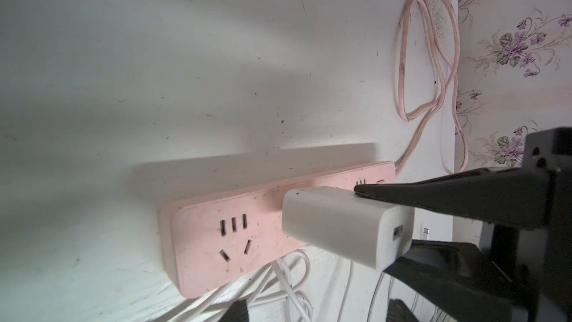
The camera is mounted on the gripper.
To widen the gap between the white vivo charger and the pink power strip by nudging only the pink power strip, which side of the pink power strip do you touch, left or right, in the camera's view? right
Would choosing the white vivo charger be an error if the request was for whichever of the white vivo charger and the pink power strip is further left in the image? yes
